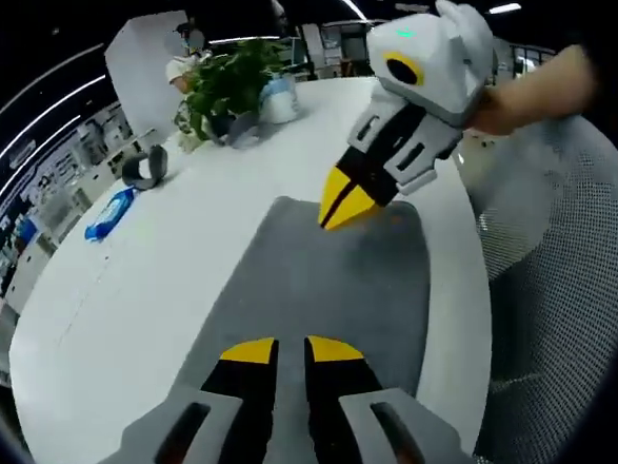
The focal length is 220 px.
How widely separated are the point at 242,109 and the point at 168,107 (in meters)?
2.733

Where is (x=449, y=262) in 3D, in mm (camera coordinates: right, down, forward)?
(146, 30, 197)

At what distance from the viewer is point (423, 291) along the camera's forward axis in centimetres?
17.6

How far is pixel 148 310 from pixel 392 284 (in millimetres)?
278

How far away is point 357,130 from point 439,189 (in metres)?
0.191

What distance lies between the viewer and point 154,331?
189mm

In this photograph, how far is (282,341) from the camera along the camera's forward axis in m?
0.168

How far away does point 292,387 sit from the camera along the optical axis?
138 millimetres

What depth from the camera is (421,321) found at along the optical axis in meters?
0.158

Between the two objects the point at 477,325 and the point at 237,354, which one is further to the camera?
the point at 477,325

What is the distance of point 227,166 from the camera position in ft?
1.483

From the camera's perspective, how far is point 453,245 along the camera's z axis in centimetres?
21.1

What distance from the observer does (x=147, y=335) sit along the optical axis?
0.185 m

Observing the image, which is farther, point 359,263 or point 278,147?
point 278,147

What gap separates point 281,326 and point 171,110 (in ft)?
10.602

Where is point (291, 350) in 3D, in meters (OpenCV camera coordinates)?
(-0.014, 0.095, 0.160)

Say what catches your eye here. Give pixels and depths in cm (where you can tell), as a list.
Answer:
- potted plant (227, 79): 46.3 cm
- grey mesh chair (560, 296)
- white table (148, 254): 28.7 cm
- grey towel (329, 287): 19.8 cm
- blue pack (107, 214)
- white bottle (278, 101): 54.4 cm

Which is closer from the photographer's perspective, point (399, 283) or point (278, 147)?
point (399, 283)
